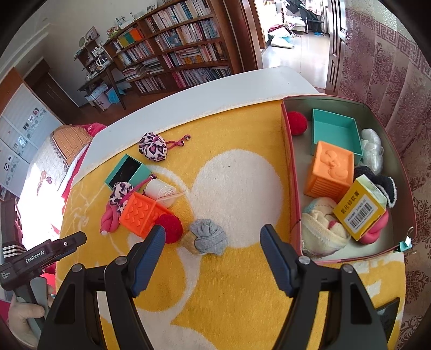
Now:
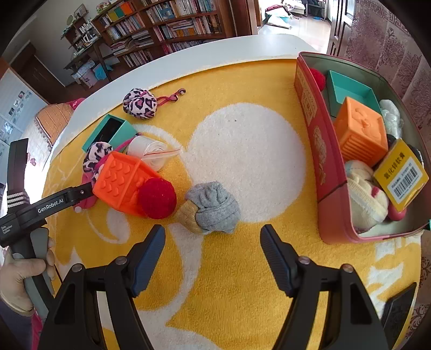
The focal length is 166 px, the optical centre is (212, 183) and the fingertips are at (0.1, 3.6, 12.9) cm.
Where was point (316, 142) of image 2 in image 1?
[290, 184]
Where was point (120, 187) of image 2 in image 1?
[141, 220]
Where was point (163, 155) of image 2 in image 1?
[172, 196]
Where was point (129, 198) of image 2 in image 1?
[148, 228]
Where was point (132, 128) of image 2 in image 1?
[147, 169]
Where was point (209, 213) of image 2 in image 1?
[203, 240]
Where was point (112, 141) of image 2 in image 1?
[131, 180]
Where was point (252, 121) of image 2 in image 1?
[242, 166]
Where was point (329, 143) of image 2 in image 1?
[294, 188]
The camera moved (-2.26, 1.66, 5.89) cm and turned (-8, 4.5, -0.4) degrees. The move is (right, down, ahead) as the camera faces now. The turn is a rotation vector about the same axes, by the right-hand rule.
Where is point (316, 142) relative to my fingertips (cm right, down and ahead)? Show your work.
Match in image 1: (290, 184)
Lens distortion: too large to triangulate
Depth by eye ≈ 14.3 cm
Right of the camera ≈ 10.9 cm
Down from the camera ≈ -4.3 cm
From the fingertips = (right, down, depth) - fingertips = (10.9, -4.3, 14.3) - (0.1, 3.6, 12.9) = (10.8, -7.9, 1.4) cm
Between the fingers? no
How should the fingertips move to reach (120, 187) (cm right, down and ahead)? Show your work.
Match in image 1: (141, 220)
Lens distortion: too large to triangulate
Depth by eye ≈ 14.2 cm
Right of the camera ≈ -8.8 cm
Down from the camera ≈ 0.4 cm
From the fingertips = (right, down, depth) - fingertips = (-8.8, 0.4, 14.2) - (0.1, 3.6, 12.9) = (-8.9, -3.2, 1.3) cm
Between the fingers? no
